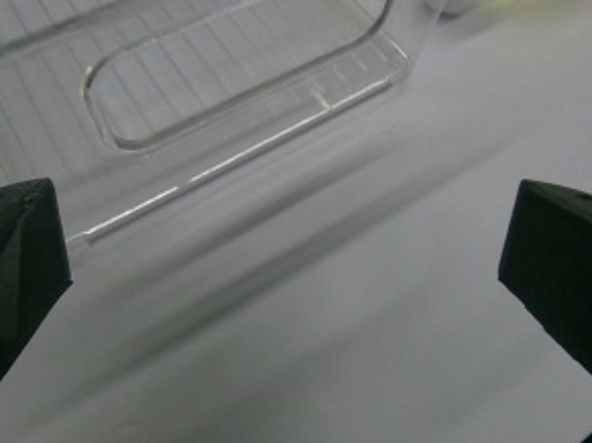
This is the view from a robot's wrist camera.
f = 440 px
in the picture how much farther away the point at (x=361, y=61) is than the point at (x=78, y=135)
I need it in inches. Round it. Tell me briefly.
Roughly 1 in farther from the camera.
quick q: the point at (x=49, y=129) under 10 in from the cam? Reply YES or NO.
YES
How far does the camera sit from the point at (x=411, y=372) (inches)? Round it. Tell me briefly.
The point at (x=411, y=372) sits about 5 in away.
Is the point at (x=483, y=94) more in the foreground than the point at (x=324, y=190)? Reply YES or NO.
NO
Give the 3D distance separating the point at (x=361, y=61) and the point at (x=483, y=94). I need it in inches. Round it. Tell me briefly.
About 2 in, straight-line.
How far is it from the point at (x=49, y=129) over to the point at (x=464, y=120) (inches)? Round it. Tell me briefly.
It comes to 6 in.
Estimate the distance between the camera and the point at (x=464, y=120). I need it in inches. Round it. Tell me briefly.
7 in.
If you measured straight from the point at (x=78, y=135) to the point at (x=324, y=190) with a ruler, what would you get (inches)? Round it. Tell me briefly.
3 in
